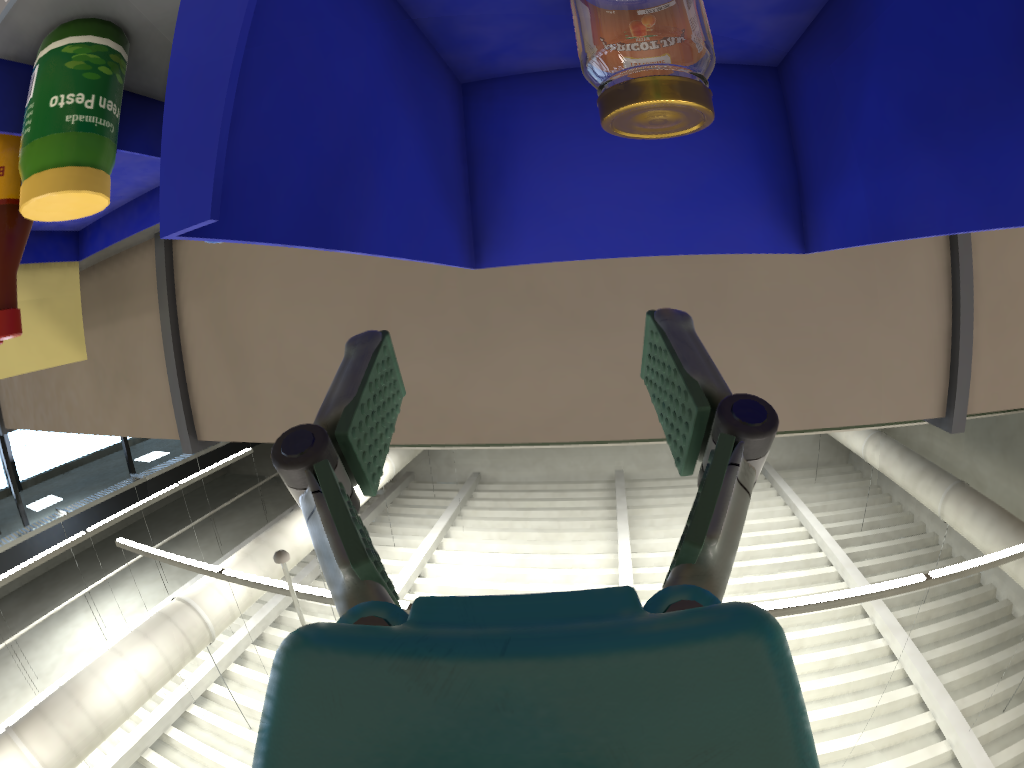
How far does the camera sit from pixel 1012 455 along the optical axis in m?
3.57

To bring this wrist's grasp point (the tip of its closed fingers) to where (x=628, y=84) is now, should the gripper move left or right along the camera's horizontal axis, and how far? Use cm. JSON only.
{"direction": "right", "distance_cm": 5.1}

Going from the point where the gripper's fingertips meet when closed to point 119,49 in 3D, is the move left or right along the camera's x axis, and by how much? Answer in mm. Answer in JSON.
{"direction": "left", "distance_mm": 227}

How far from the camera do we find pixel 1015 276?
1.336ft

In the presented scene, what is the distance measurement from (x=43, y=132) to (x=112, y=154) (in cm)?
4.8

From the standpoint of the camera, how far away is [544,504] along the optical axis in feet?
29.10

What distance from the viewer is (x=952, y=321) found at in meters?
0.45

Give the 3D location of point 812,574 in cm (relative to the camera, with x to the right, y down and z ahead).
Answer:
(416.6, 264.1, 523.9)

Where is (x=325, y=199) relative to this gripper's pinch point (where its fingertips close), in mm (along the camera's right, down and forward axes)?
(-74, -66, 26)

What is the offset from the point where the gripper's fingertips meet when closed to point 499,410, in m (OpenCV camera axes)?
(-0.018, 0.039, 0.461)

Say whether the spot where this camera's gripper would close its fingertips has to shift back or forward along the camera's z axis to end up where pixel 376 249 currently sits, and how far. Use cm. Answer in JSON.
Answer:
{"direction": "forward", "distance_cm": 6.9}

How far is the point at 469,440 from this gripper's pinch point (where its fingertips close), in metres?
0.49

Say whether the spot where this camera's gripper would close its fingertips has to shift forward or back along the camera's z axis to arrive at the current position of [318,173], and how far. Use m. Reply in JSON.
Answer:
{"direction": "forward", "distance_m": 0.020}

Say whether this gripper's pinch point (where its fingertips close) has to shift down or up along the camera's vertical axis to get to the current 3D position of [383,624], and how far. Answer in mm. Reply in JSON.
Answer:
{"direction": "down", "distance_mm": 42}

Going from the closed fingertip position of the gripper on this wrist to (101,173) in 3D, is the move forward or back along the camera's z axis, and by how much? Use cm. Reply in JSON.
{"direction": "forward", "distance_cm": 3.0}

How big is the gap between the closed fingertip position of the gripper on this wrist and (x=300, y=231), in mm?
91

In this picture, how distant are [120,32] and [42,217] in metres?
0.12

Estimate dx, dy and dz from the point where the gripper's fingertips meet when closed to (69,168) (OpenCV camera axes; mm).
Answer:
(-227, -104, 9)

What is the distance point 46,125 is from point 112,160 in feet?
0.16

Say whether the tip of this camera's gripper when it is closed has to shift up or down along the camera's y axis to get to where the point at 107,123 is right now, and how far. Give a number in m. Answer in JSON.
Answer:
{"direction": "up", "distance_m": 0.137}
